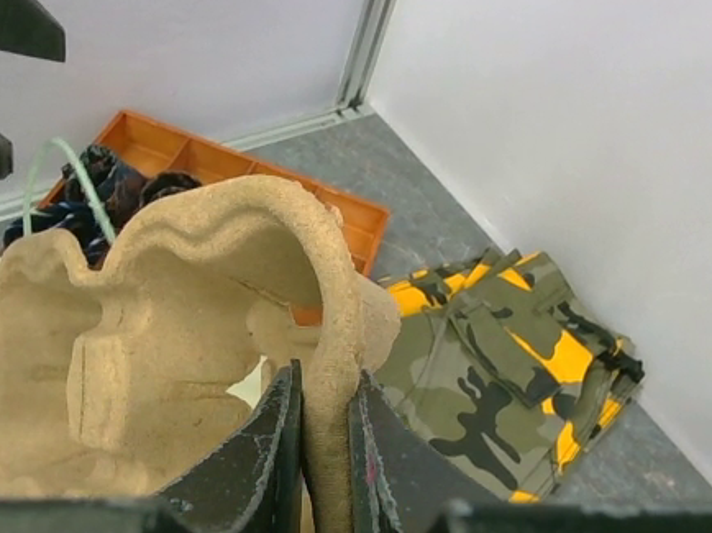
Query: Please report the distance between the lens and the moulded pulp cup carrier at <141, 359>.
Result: around 17.9 centimetres
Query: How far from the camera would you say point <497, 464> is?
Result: around 62.0 centimetres
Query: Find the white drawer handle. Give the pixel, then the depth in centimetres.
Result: white drawer handle not visible
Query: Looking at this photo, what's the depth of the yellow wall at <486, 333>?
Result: not in the image
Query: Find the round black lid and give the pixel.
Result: not found
